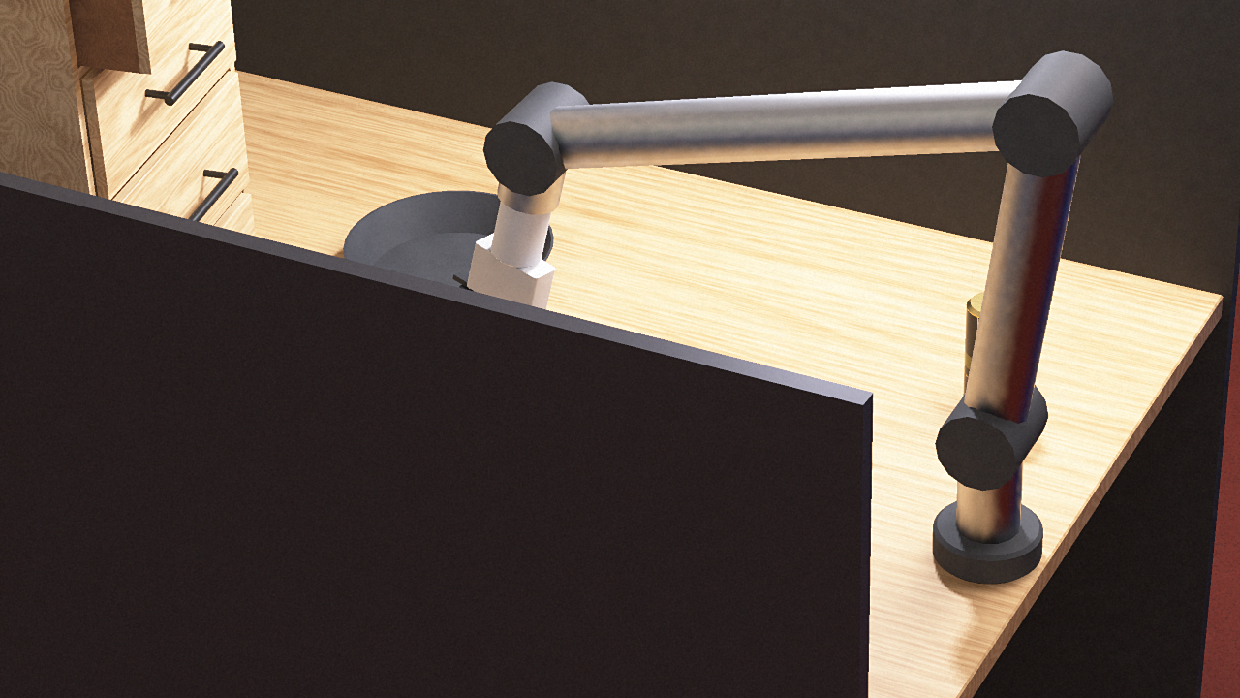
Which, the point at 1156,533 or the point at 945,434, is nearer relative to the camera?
the point at 945,434

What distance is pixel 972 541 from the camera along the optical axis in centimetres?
307.9

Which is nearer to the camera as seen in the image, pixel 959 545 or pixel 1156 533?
pixel 959 545

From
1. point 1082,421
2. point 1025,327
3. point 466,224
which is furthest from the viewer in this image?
point 466,224

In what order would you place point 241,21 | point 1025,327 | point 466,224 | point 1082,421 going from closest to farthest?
point 1025,327, point 1082,421, point 466,224, point 241,21

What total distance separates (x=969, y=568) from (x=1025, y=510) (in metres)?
0.10

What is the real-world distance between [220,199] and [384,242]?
0.29m

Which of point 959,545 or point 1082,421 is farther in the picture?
point 1082,421

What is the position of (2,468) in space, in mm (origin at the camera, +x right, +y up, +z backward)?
(-592, -115, -3007)

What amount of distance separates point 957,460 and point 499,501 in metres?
0.53

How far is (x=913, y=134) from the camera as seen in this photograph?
287.6 cm

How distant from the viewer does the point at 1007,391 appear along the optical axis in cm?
297.3

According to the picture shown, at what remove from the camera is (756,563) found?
8.567 ft

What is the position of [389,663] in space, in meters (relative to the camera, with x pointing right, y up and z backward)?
(-0.212, -0.289, -2.887)

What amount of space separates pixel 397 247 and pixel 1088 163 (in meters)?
0.80

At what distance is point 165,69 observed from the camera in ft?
10.53

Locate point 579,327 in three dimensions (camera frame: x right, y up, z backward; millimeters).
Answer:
(-33, 18, -2581)

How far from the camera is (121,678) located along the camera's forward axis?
10.113 feet

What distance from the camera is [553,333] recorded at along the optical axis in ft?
8.49

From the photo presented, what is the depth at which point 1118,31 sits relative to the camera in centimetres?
340.4

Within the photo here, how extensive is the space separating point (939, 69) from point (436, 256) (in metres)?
0.61

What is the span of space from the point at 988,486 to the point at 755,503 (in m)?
0.50

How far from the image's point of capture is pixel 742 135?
2976 millimetres
